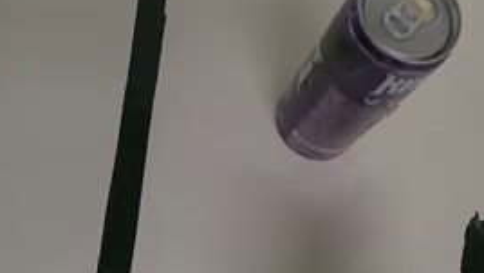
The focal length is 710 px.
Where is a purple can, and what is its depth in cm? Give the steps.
Position in the image: (362, 65)
Opposite edges: (323, 34), (407, 93)
Span in pixels = sqrt((407 - 323)^2 + (93 - 34)^2) = 103 px
Actual span ≈ 5.3 cm
Distance from the camera = focal length * actual span / span in pixels = 710 * 5.3 / 103 = 36.5 cm
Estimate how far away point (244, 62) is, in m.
0.48
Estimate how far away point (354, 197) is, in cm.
47.6
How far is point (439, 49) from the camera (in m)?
0.34
